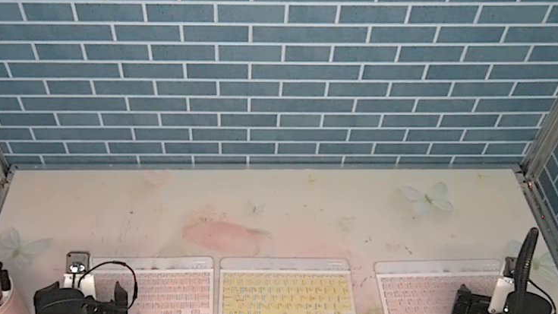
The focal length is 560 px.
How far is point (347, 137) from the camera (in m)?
1.218
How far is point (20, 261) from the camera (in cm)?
107.8
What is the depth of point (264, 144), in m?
1.227
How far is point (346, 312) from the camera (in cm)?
100.7
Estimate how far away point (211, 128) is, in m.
1.193
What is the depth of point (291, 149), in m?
1.241
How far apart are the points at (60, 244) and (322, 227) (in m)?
0.525
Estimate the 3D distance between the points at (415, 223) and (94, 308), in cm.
66.9
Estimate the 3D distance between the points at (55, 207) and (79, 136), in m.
0.164
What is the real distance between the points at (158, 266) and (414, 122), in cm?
61.0
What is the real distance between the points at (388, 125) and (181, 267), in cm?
53.0
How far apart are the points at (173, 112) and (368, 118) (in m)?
0.411
